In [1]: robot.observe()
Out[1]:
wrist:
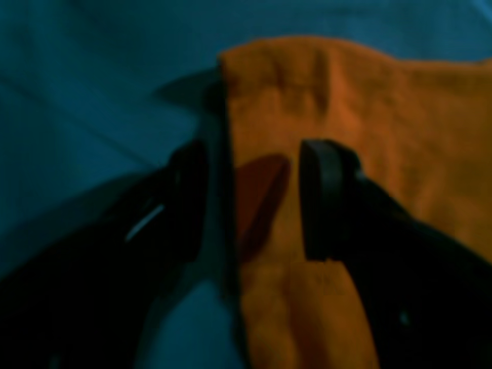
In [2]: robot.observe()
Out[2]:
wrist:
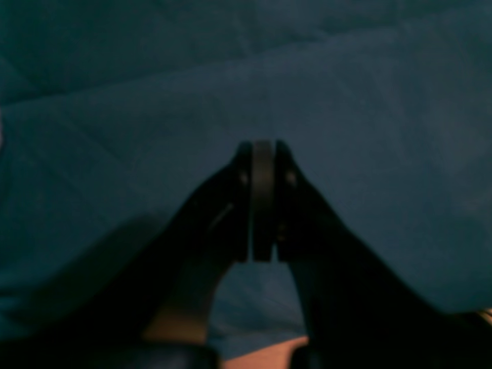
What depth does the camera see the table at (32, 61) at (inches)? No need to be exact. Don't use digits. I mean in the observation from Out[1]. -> four inches
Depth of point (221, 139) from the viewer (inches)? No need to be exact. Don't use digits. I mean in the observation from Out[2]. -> seven inches
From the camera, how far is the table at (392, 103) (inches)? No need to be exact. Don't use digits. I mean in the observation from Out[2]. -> six inches
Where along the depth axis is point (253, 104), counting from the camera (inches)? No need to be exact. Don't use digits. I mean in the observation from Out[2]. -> six inches
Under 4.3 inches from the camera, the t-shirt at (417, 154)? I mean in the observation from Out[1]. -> no
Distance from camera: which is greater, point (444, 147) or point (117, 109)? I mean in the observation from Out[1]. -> point (444, 147)
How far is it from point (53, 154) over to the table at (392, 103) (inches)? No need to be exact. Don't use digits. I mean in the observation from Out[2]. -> eight inches
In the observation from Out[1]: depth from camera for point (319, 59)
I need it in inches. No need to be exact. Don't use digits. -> four inches
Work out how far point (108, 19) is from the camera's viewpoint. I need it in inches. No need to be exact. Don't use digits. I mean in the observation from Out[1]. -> five inches
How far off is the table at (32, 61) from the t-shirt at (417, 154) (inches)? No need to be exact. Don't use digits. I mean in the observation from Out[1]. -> seven inches
